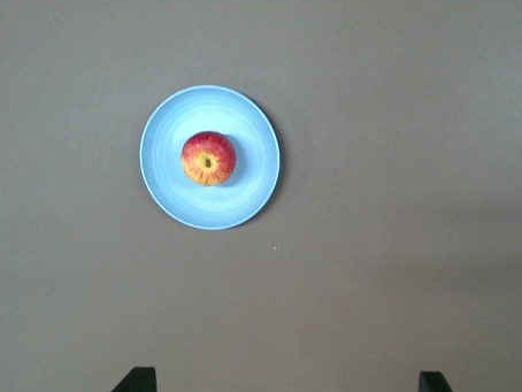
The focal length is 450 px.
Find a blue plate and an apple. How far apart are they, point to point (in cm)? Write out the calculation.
Blue plate: at (199, 108), depth ≈ 62.9 cm
Apple: at (209, 154), depth ≈ 58.2 cm
Difference across the image ≈ 7.7 cm
Depth difference = 62.9 - 58.2 = 4.7 cm
Straight-line distance = √(difference across the image² + depth difference²) = √(7.7² + 4.7²) = 9.0 cm
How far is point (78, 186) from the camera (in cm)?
66.6
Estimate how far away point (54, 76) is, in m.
0.638
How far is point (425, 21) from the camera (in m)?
0.597
